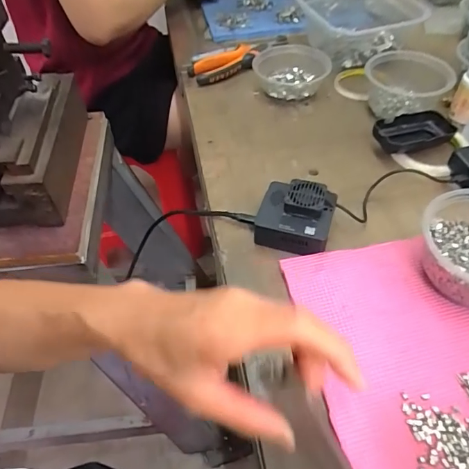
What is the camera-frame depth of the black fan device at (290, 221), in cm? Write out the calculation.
Opposite edges: (255, 217), (333, 217)
True size across the view ≈ 8.5 cm
Apparent size = 333 - 255 = 78 px
Focal length ≈ 410 px
Depth = focal length × true size / apparent size = 410 × 8.5 / 78 = 44.7 cm
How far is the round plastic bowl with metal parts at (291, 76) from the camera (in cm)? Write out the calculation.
Opposite edges: (252, 68), (332, 68)
True size across the view ≈ 12.3 cm
Apparent size = 332 - 252 = 80 px
Depth = focal length × true size / apparent size = 410 × 12.3 / 80 = 63.0 cm
